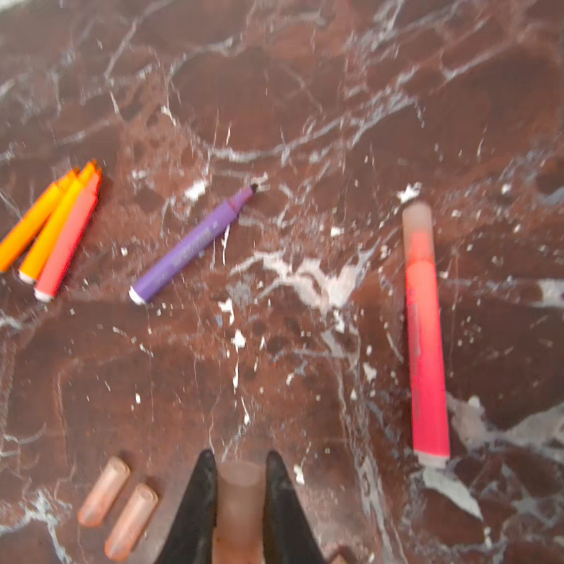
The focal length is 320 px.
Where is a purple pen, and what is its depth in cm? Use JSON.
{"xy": [211, 228], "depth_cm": 23.5}
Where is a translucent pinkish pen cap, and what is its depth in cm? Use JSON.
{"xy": [101, 498], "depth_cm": 20.2}
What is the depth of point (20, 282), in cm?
30.1
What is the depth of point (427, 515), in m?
0.157
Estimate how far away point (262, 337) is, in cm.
21.0
